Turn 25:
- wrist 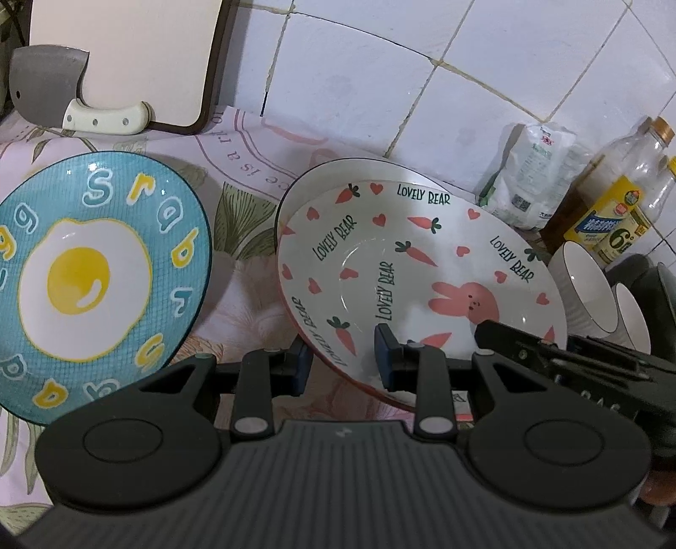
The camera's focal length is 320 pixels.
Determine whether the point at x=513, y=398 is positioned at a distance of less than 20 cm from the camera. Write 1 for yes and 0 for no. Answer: 1
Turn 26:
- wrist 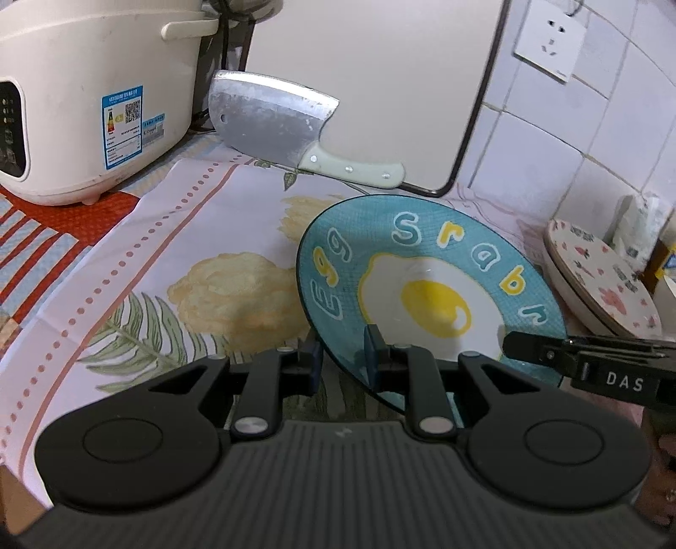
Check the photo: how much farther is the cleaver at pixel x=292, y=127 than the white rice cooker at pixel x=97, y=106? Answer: 15.8 cm.
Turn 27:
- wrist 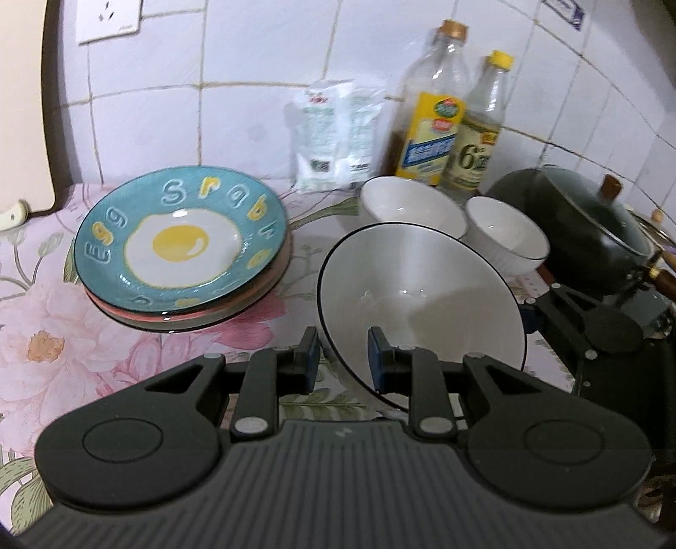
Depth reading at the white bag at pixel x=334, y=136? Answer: 35.9 cm.
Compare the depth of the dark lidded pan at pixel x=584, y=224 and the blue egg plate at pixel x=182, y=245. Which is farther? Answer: The dark lidded pan.
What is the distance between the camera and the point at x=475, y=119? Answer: 37.9 cm.
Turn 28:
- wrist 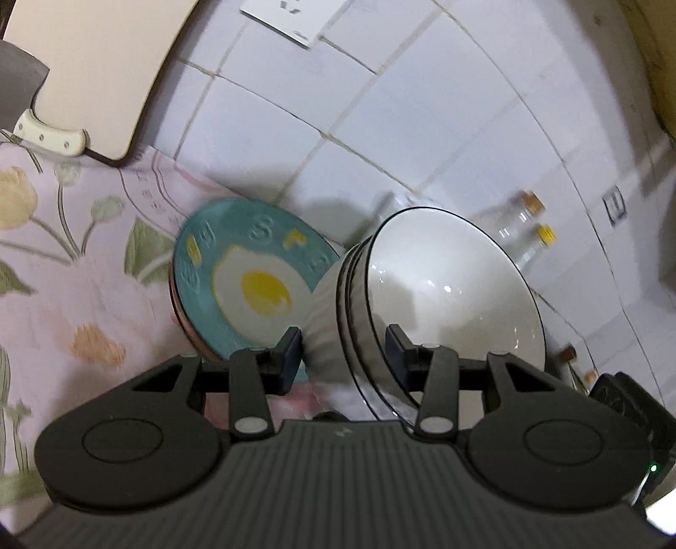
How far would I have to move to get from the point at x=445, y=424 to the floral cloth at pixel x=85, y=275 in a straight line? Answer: 28.3 cm.
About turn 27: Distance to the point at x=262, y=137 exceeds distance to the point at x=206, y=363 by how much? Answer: 29.1 cm.
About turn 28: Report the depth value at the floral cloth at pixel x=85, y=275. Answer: 20.6 cm.
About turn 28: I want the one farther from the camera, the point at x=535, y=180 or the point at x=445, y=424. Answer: The point at x=535, y=180.
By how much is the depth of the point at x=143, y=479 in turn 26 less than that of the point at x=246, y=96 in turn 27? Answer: 29.7 cm.
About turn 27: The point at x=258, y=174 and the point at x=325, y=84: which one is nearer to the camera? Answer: The point at x=325, y=84.
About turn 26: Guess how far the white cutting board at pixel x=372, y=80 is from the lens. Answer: 30.0 cm.
